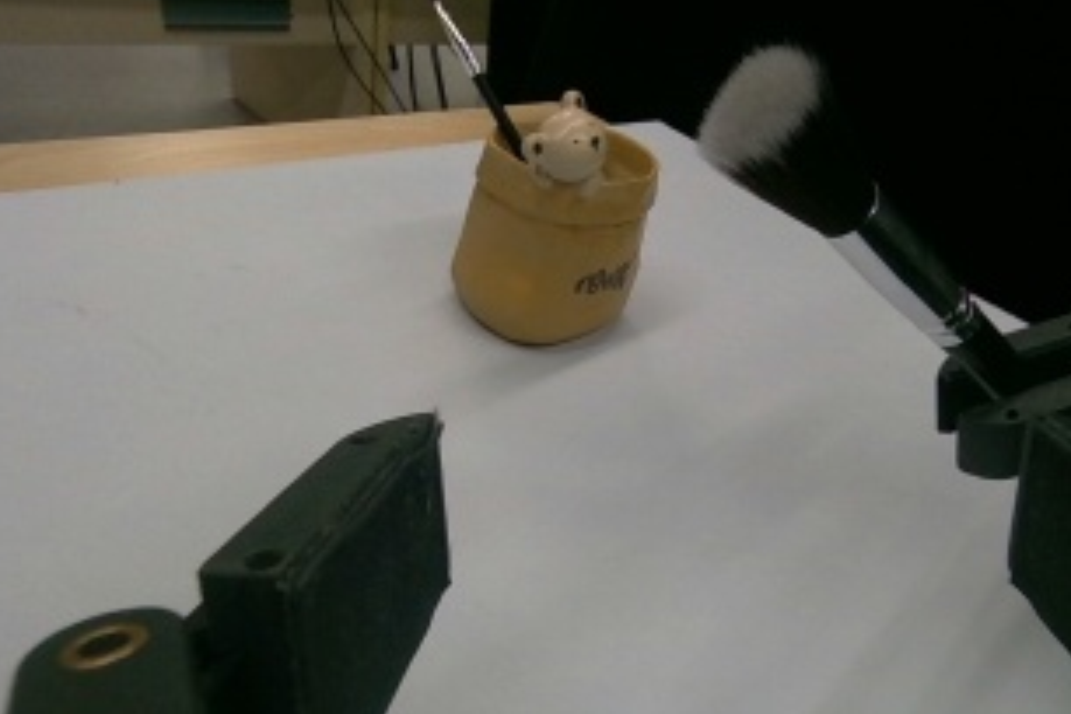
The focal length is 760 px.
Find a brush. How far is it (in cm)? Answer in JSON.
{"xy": [778, 138], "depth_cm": 12.1}
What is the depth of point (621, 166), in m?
0.353
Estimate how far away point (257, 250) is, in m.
0.344
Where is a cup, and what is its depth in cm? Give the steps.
Location: (544, 264)
Endpoints: (465, 211), (638, 254)
Size in the image = √((638 − 465)² + (254 − 211)²) = 178 px
Real size ≈ 7.6 cm
Depth = focal length × real size ÷ size in the image = 760 × 7.6 ÷ 178 = 32.4 cm
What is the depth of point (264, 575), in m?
0.063
